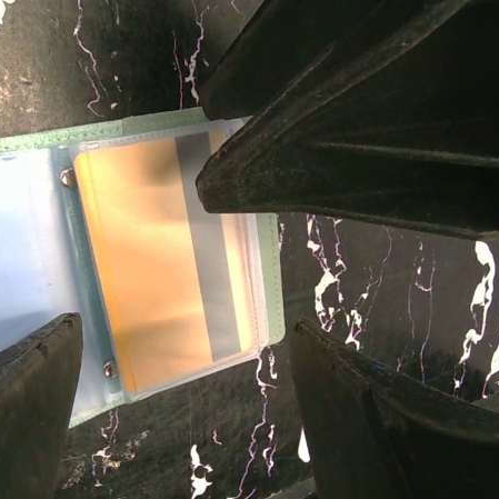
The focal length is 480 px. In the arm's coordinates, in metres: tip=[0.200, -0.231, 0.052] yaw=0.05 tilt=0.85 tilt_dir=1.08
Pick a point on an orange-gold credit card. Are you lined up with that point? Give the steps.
Orange-gold credit card: pixel (169, 249)
Going straight down, the gripper lands at: (148, 310)
Gap right in the picture ≈ 0.008 m
Gap up in the picture ≈ 0.022 m
Picture right, in the arm's axes = (cos(yaw), sin(yaw)) = (cos(0.05), sin(0.05)) = (0.999, 0.050)
Picture up, in the arm's axes = (-sin(yaw), cos(yaw)) = (-0.050, 0.999)
Move = gap right × picture right + gap up × picture up = 0.008 × (0.999, 0.050) + 0.022 × (-0.050, 0.999) = (0.007, 0.022) m
Goal = tip + move = (0.200, -0.231) + (0.007, 0.022) = (0.207, -0.209) m
Length of the move = √(0.007² + 0.022²) = 0.023 m
Lined up (within 0.02 m)? 0.023 ≥ 0.02, so no
